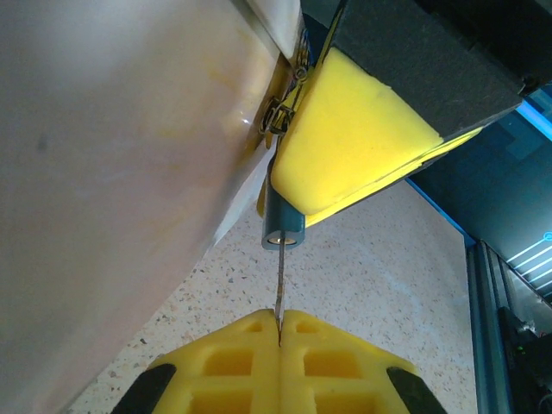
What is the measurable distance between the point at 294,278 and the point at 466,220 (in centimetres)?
53.0

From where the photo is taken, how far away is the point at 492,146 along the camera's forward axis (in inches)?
23.51

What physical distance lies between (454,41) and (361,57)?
0.03 metres

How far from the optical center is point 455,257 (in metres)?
0.51

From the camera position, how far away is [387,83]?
83 millimetres

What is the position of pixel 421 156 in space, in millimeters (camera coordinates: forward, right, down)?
(87, 38, -13)

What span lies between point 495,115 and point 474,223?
65.6cm

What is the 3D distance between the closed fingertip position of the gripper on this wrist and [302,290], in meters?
0.17

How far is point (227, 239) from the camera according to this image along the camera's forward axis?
0.823ft

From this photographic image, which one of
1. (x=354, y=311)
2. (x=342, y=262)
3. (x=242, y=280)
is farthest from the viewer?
(x=342, y=262)

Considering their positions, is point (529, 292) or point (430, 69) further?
point (529, 292)

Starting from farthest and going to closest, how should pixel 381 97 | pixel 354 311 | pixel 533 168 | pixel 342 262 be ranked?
pixel 533 168, pixel 342 262, pixel 354 311, pixel 381 97

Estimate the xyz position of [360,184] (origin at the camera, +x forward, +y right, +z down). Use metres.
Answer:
(0.085, 0.021, -0.006)

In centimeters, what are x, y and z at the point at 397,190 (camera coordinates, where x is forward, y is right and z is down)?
(55.6, 20.1, -2.7)

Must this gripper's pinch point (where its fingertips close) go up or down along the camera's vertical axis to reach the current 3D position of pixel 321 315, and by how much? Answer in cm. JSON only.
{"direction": "down", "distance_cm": 4.8}

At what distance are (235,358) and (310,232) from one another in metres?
0.25

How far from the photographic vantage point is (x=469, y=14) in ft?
0.28

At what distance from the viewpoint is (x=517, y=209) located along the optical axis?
1.996 ft

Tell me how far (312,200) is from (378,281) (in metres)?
0.28

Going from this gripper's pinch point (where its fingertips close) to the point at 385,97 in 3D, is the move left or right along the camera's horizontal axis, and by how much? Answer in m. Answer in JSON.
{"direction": "right", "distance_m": 0.026}

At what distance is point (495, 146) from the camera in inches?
23.42

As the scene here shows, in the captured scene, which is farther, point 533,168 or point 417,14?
point 533,168

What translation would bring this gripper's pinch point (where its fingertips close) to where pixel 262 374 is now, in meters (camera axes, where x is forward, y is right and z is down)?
(-0.032, -0.004, -0.003)

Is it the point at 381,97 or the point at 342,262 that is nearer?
the point at 381,97

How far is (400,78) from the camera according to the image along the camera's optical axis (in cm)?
8.3

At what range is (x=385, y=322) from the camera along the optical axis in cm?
29.8

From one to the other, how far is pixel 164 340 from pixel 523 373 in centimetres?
39.7
